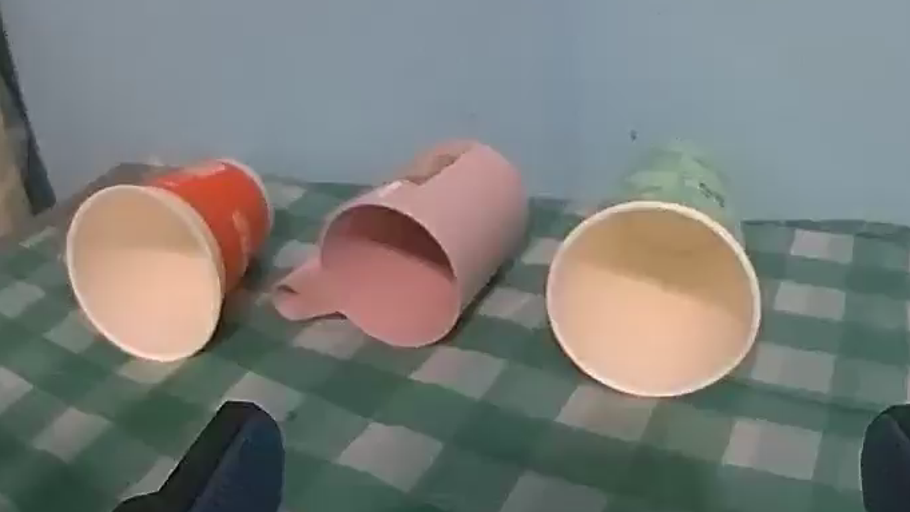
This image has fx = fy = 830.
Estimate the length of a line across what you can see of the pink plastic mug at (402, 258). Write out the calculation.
Physical size ≈ 11.0 cm
Edge pixels: (351, 322), (491, 148)
Apparent size = √((491 - 351)² + (322 - 148)²) = 223 px
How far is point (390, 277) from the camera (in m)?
0.399
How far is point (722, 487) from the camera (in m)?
0.291
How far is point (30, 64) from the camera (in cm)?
60.1
